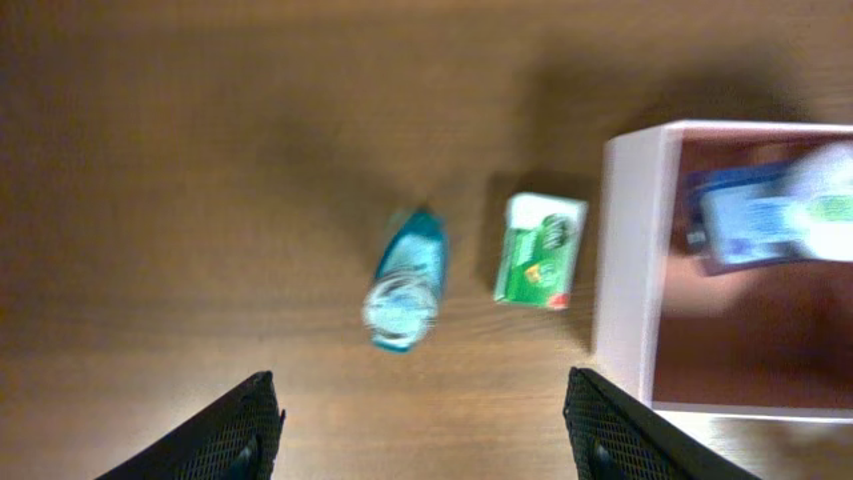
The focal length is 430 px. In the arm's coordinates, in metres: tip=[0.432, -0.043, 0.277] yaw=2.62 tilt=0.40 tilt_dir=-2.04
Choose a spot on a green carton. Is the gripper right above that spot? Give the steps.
Green carton: at (543, 218)
Spot straight below the gripper: (430, 299)
Error right in the picture ≈ 0.086 m
Error up in the picture ≈ 0.039 m
Picture right, in the arm's axes = (cos(yaw), sin(yaw)) = (cos(2.62), sin(2.62)) = (-0.867, 0.498)
Picture up, in the arm's axes = (-sin(yaw), cos(yaw)) = (-0.498, -0.867)
Move = error right * picture right + error up * picture up = 0.086 * (-0.867, 0.498) + 0.039 * (-0.498, -0.867) = (-0.094, 0.009) m
New position = tip + move = (0.432, -0.043) + (-0.094, 0.009) = (0.338, -0.034) m
Distance to move = sqrt((-0.094)^2 + 0.009^2) = 0.094 m
Lined up (within 0.02 m)? 0.094 >= 0.02, so no
